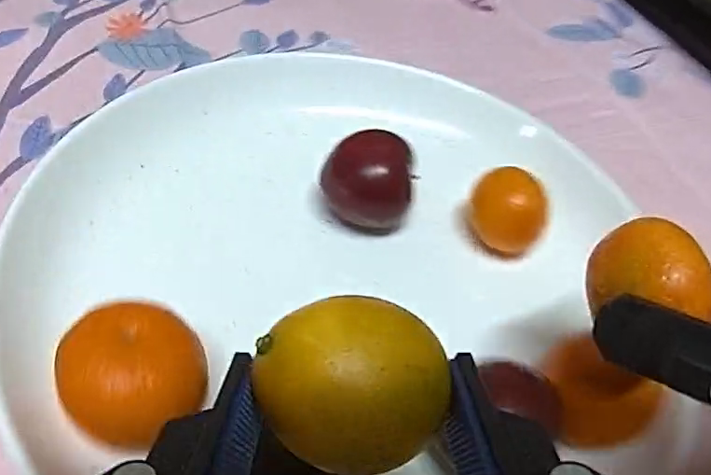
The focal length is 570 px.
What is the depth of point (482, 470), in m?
0.084
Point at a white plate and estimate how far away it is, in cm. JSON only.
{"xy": [180, 198], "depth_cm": 23.1}
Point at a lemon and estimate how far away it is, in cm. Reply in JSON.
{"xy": [350, 379], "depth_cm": 10.0}
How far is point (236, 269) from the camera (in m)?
0.217
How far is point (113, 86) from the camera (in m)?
0.283
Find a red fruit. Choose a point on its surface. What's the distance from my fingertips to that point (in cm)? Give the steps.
Where the fingertips would meet: pixel (350, 378), depth ~ 13.1 cm
Red fruit: pixel (366, 173), depth ~ 21.9 cm
Ahead = object depth - fingertip depth = 21.9 - 13.1 = 8.8 cm
Right of the fingertips ~ 0.6 cm
Down from the fingertips ~ -5.6 cm
Total distance = sqrt(ahead**2 + right**2 + down**2) = sqrt(8.8**2 + 0.6**2 + (-5.6)**2) = 10.4 cm
